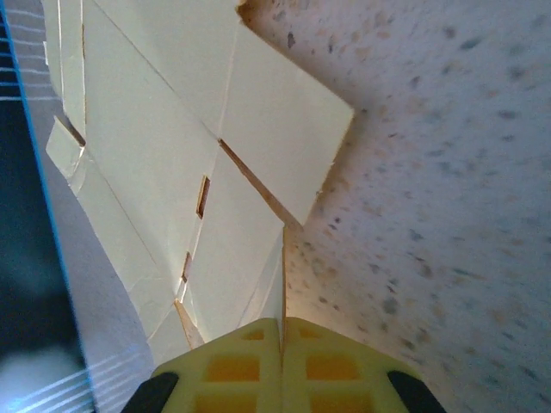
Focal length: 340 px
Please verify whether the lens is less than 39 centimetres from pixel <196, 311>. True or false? True.
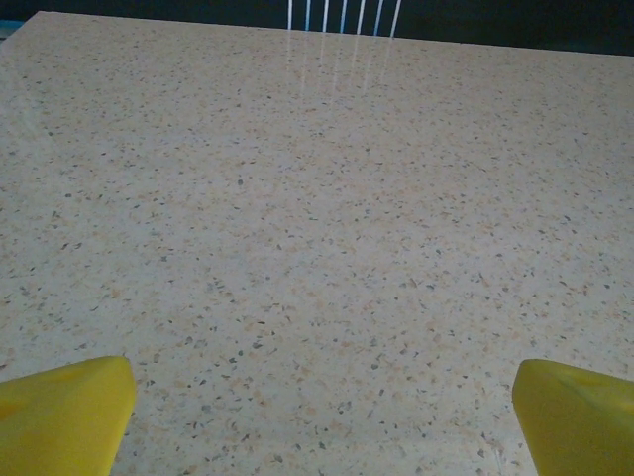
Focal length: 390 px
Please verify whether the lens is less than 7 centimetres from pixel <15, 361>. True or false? False.
